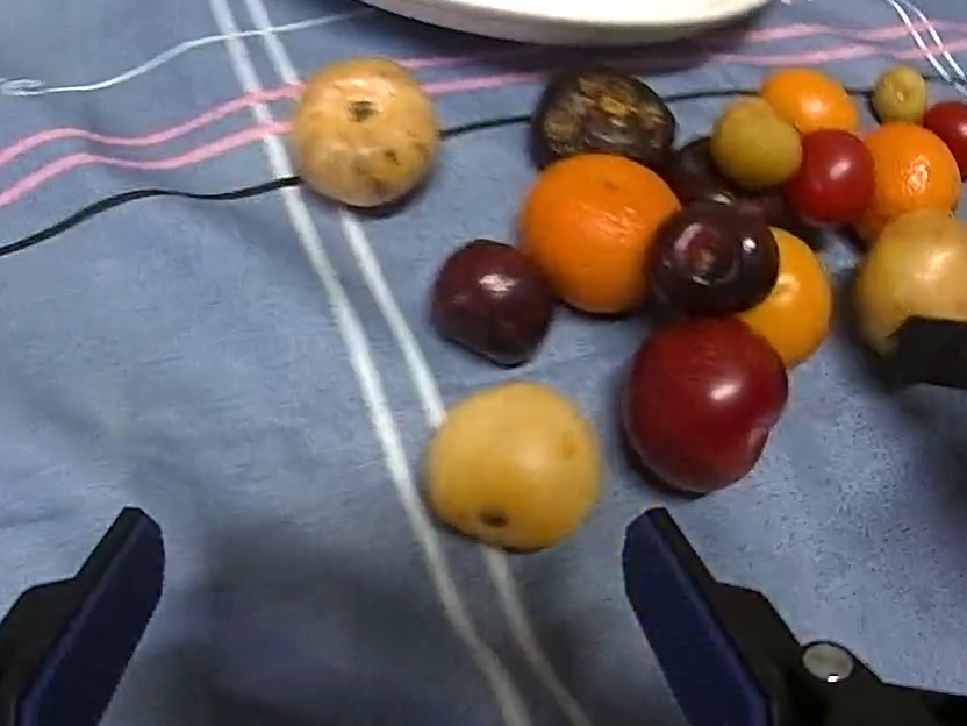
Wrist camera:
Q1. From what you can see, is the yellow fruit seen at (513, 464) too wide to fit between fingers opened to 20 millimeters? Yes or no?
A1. yes

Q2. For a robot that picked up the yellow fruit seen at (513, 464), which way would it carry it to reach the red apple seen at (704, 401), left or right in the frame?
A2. right

